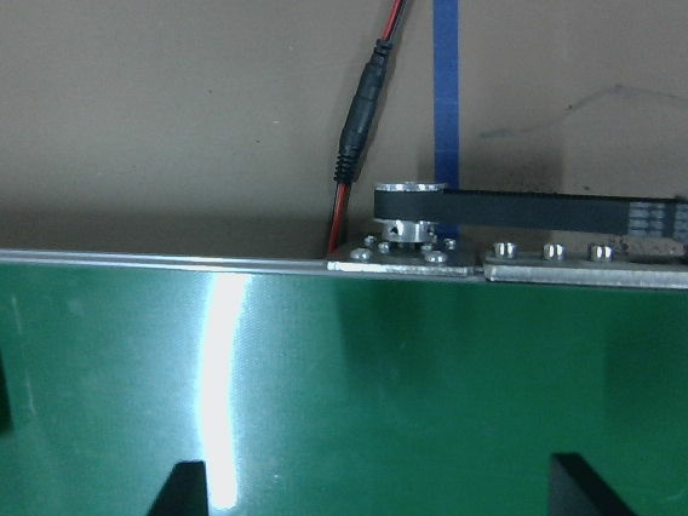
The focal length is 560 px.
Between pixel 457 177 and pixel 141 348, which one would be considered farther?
pixel 457 177

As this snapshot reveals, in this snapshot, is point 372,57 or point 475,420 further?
point 372,57

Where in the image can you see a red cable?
(354, 154)

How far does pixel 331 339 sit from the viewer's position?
0.608 ft

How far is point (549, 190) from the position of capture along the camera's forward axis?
0.23 m

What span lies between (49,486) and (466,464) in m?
0.16

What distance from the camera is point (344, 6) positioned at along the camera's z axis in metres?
0.23

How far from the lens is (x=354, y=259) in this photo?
0.598 feet

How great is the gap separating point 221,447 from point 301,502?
34 millimetres

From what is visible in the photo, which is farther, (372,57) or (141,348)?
(372,57)

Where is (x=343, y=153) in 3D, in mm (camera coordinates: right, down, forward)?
(0, -44, 233)

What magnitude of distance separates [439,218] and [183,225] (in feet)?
0.42

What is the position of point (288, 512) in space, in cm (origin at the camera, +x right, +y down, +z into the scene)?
(-2.0, 9.1, 20.0)

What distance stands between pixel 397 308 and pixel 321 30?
0.13 meters

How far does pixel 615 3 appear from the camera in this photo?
0.21 m

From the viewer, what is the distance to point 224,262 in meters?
0.19

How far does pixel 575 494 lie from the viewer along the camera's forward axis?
12.9cm

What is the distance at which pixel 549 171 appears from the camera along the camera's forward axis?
22.7 cm
